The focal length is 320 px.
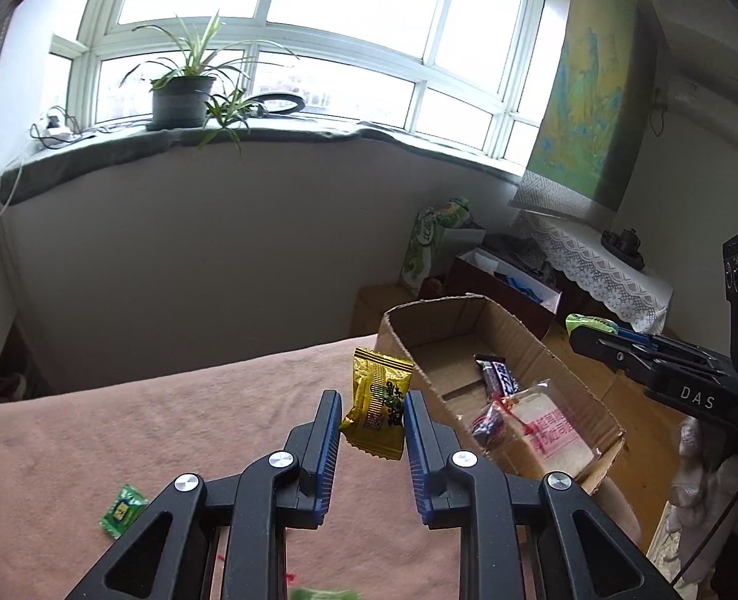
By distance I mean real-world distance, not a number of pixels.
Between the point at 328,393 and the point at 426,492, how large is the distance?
0.06 meters

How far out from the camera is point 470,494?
63 mm

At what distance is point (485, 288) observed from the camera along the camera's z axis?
78.2 cm

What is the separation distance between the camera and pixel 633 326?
2.599 ft

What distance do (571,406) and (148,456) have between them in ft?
1.40

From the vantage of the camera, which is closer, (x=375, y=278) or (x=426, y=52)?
(x=375, y=278)

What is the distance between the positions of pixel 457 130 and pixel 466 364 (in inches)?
70.85

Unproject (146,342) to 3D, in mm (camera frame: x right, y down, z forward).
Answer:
(-560, 99, 648)

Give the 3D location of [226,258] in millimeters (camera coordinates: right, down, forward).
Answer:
(-322, -97, 664)

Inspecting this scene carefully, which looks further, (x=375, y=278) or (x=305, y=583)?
(x=375, y=278)

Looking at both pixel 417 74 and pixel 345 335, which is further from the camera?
pixel 417 74

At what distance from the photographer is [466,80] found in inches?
58.58

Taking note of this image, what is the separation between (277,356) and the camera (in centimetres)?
32.5

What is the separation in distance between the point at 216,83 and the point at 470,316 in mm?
675

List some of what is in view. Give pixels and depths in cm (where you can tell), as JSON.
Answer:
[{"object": "yellow snack packet", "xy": [379, 403], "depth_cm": 10.8}, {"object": "small green candy", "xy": [122, 511]}, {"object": "open cardboard box", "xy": [591, 391]}]

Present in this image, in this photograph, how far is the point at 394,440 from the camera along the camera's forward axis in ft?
0.35

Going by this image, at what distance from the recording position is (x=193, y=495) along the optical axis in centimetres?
5.6

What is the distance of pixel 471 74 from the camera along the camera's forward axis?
1472mm
